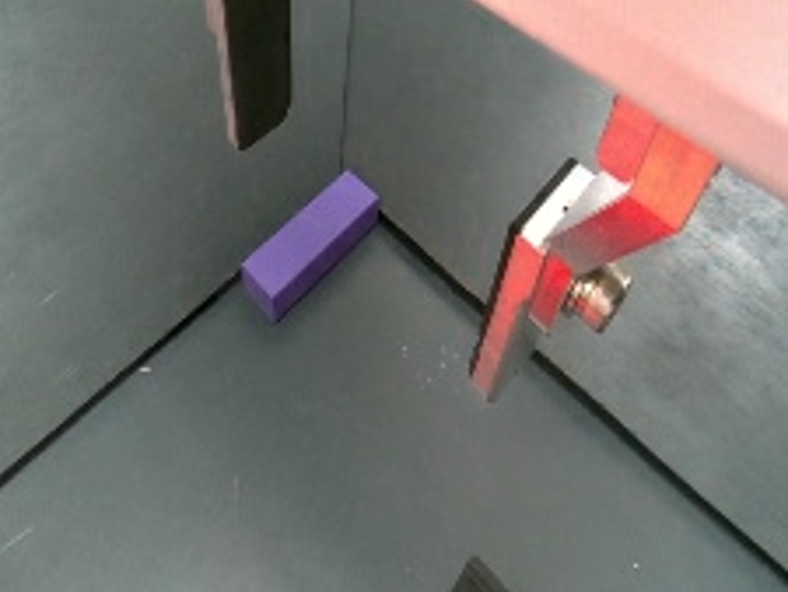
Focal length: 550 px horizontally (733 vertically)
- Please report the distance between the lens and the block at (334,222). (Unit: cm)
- Roughly 37.6 centimetres.
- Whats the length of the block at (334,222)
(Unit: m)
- Roughly 0.102 metres at its longest.
